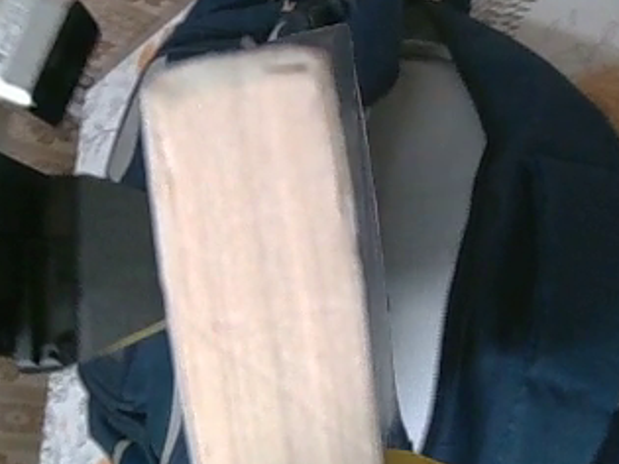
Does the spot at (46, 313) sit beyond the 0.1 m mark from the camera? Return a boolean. True
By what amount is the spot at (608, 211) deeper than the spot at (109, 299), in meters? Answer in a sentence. The depth gap between the spot at (109, 299) and the farther spot at (608, 211) is 0.062 m.
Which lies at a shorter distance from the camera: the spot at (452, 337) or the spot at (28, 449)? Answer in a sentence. In the comparison between the spot at (452, 337) and the spot at (28, 449), the closer to the camera is the spot at (452, 337).
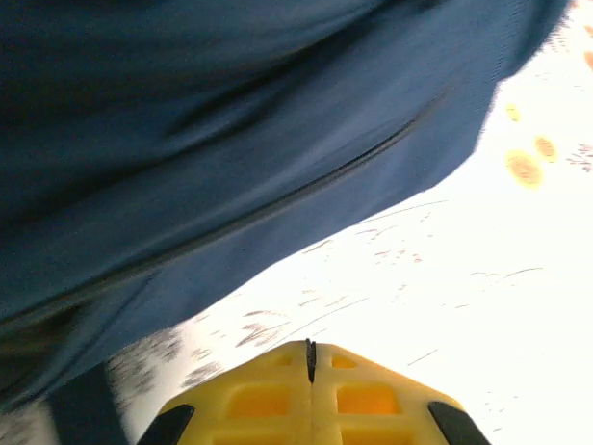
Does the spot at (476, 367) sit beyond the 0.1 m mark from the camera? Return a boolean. True
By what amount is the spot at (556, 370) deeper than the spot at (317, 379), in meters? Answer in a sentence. The depth gap between the spot at (317, 379) and the farther spot at (556, 370) is 0.140 m.
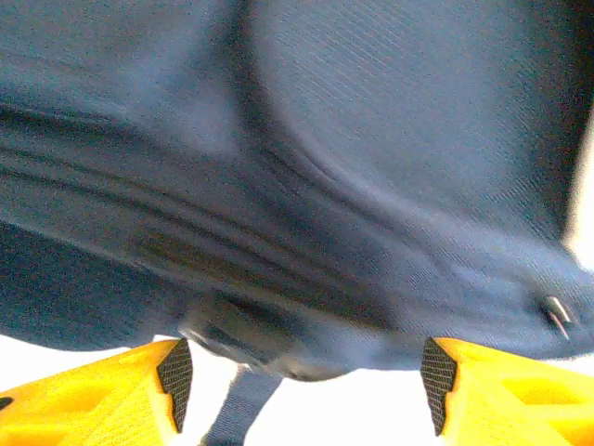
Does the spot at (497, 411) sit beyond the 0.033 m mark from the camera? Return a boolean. True
